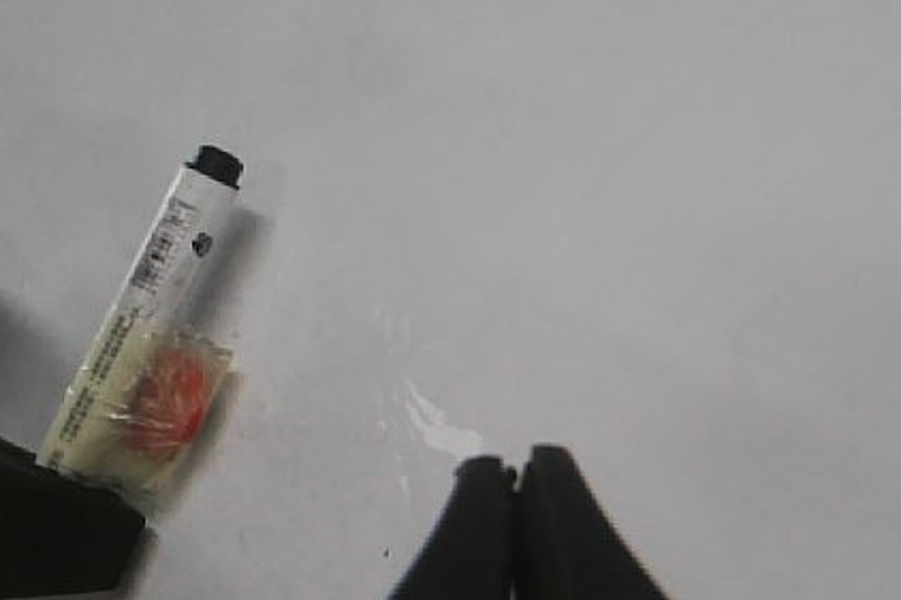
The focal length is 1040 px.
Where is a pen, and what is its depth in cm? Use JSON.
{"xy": [176, 246], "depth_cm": 29.6}
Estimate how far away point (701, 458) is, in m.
0.234
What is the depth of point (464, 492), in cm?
10.3
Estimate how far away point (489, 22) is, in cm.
29.5
